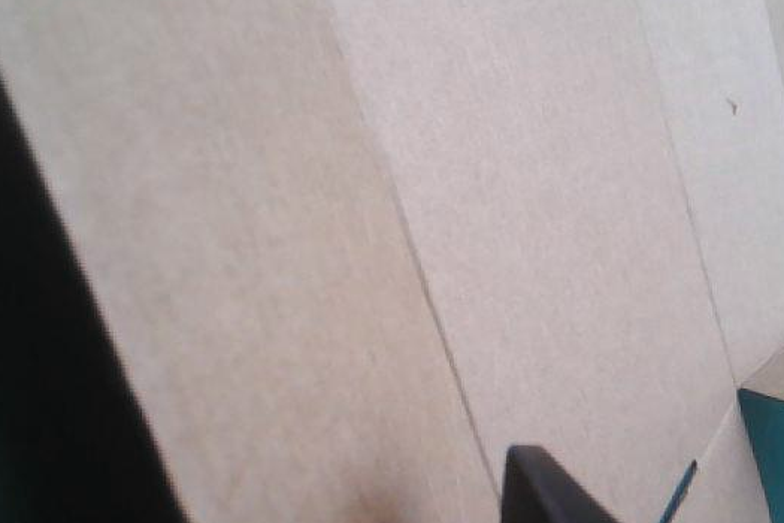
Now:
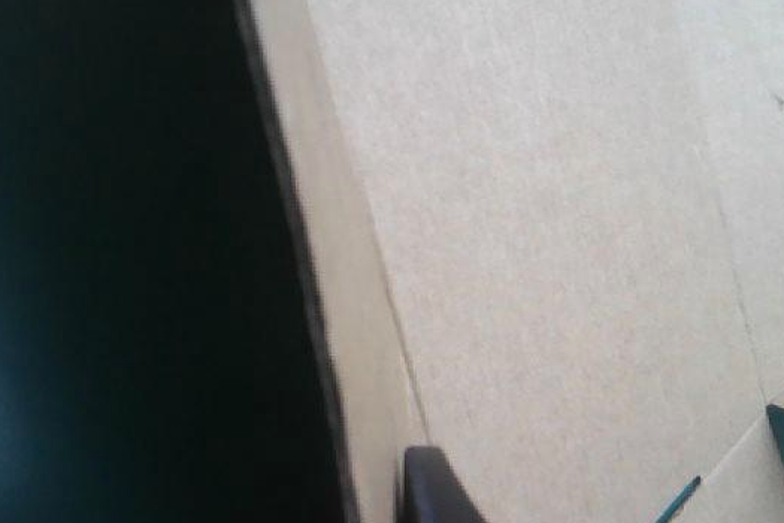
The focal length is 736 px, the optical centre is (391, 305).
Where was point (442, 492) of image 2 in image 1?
on the gripper
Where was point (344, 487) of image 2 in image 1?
on the gripper
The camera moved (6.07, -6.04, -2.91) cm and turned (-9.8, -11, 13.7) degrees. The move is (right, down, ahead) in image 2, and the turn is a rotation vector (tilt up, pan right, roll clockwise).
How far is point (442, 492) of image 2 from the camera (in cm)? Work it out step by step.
Same point in image 1: it moves with the camera, so can't triangulate
Depth by eye ~ 9.9 cm
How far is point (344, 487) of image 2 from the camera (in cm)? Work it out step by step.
Same point in image 1: it moves with the camera, so can't triangulate
Depth by eye ~ 10.1 cm
